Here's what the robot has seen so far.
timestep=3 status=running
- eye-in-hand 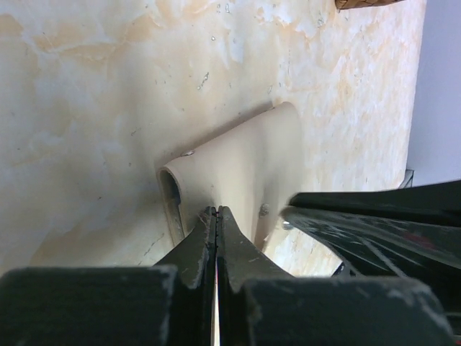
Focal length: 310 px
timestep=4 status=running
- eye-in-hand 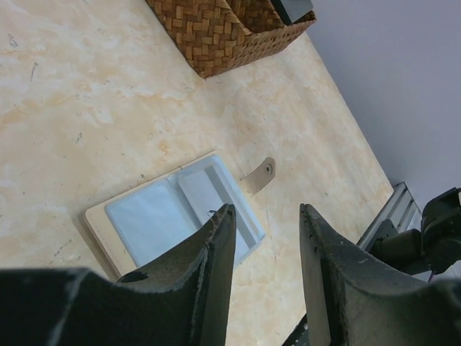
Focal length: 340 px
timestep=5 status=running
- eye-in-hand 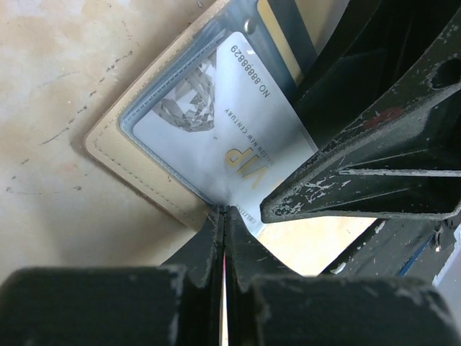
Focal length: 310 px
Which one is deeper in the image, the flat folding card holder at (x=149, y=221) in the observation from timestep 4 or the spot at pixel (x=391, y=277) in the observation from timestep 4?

Farther: the flat folding card holder at (x=149, y=221) in the observation from timestep 4

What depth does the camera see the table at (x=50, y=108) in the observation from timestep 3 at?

Close to 9.8 cm.

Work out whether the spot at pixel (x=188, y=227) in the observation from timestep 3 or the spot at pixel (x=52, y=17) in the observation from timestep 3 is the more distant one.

I think the spot at pixel (x=188, y=227) in the observation from timestep 3.

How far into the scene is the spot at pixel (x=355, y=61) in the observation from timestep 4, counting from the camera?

About 73.2 cm from the camera.

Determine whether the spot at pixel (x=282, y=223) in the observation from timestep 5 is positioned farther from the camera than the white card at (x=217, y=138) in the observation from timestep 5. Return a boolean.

true

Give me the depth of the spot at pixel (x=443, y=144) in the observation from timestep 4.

67.4 cm from the camera.

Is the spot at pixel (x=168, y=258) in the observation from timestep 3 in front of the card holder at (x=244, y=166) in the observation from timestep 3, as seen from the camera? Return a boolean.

true

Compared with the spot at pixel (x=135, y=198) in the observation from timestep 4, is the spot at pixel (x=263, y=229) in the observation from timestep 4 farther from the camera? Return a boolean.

true

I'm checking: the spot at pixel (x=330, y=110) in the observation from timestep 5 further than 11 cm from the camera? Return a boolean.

true

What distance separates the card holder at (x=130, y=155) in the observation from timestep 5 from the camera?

I'd estimate 11.9 cm.

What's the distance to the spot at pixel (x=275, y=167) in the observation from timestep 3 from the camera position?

Approximately 20.6 cm.

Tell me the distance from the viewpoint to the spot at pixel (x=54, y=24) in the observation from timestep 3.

That's 9.5 cm.

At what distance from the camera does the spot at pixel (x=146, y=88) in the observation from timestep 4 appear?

About 32.5 cm.

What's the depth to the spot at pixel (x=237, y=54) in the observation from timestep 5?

Maybe 12.0 cm.

